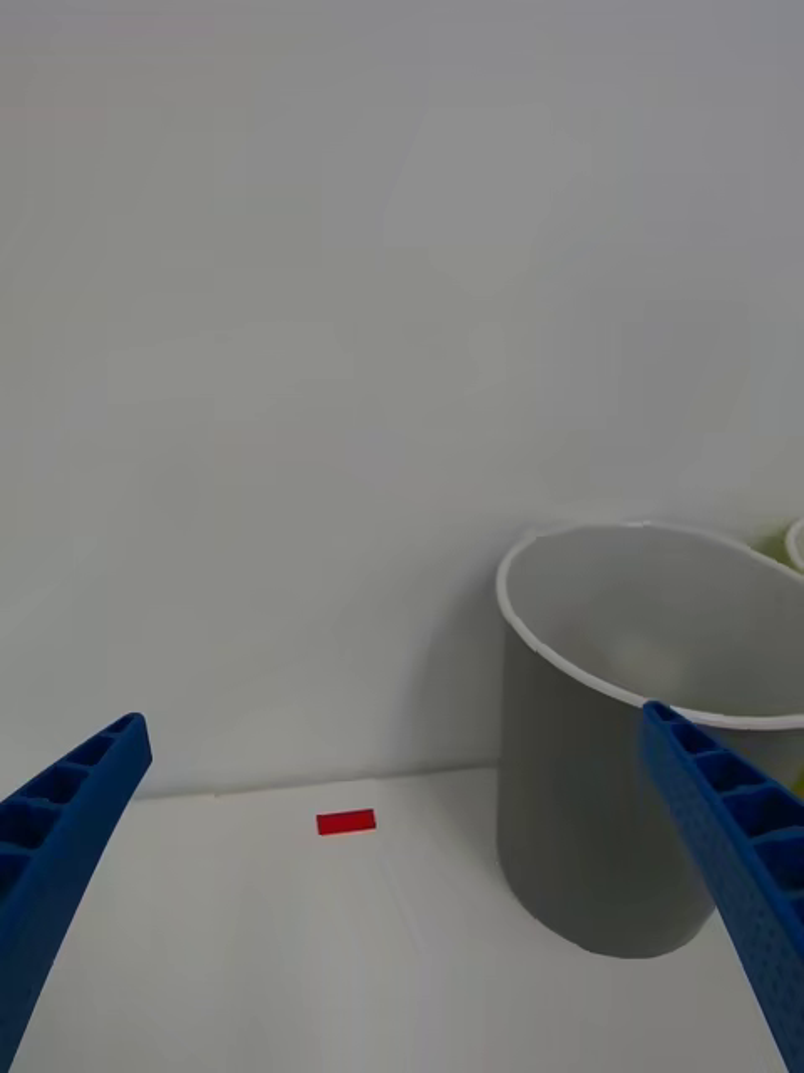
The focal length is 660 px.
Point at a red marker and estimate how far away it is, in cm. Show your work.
Pixel: (345, 824)
Edges: (315, 826), (375, 819)
Size in pixels = sqrt((375 - 315)^2 + (826 - 819)^2) = 60 px
Actual size ≈ 4.7 cm
Distance = focal length * actual size / size in pixels = 660 * 4.7 / 60 = 51.7 cm
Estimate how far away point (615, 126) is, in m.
0.379
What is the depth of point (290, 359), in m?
0.396
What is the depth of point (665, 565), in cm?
47.7
